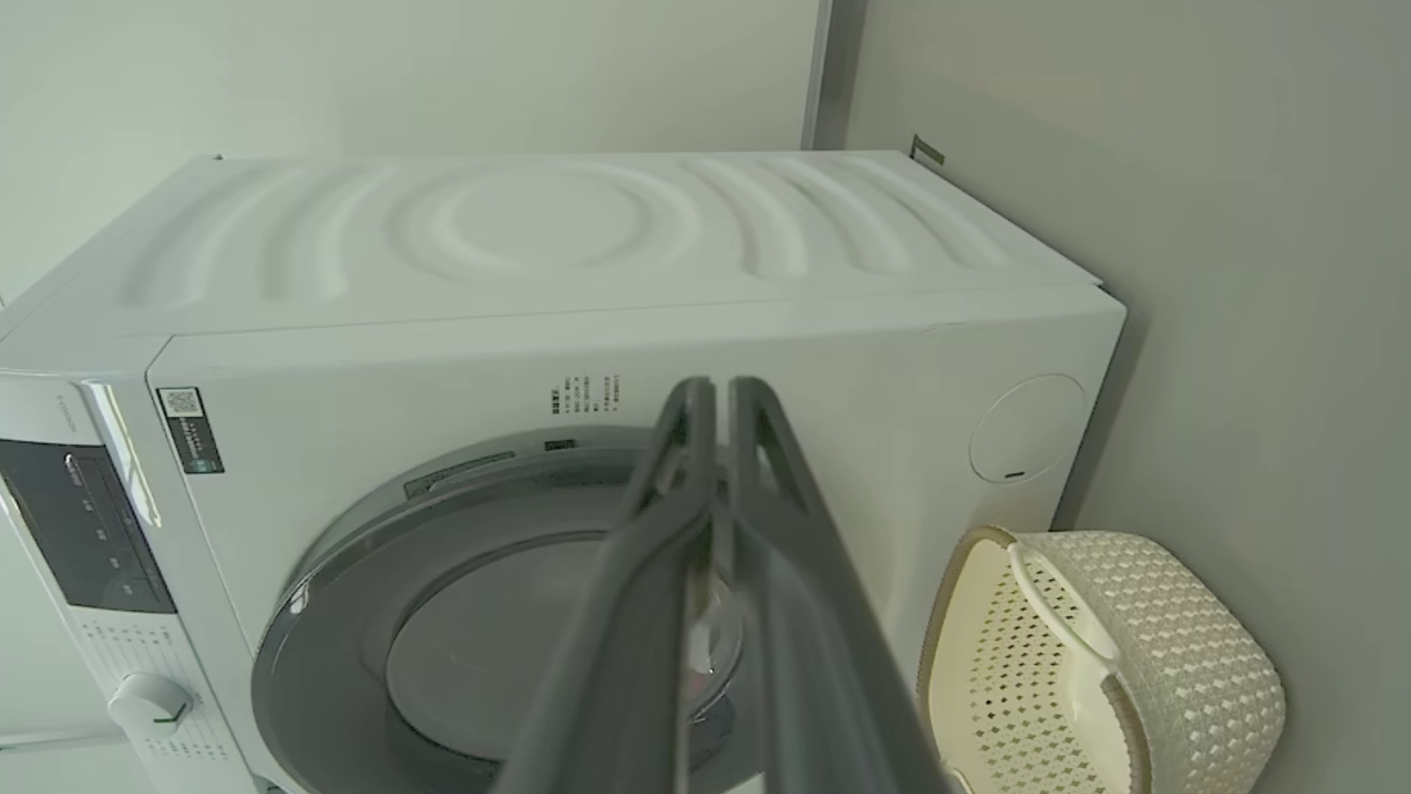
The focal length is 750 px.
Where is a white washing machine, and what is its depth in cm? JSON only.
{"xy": [308, 403], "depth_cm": 44.8}
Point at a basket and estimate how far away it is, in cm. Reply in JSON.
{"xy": [1166, 718], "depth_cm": 44.4}
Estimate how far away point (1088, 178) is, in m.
0.62
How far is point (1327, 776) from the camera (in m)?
0.42
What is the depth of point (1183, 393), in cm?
53.3
